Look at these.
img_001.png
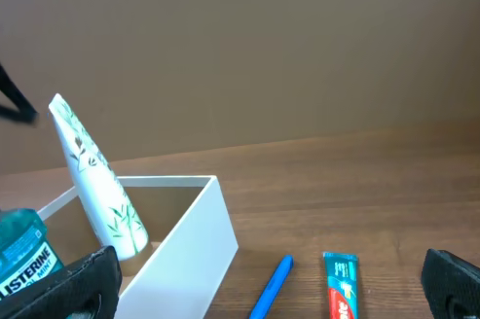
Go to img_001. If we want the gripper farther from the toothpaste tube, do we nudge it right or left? left
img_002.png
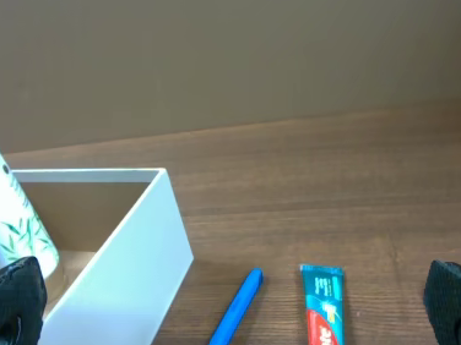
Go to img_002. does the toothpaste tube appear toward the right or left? right
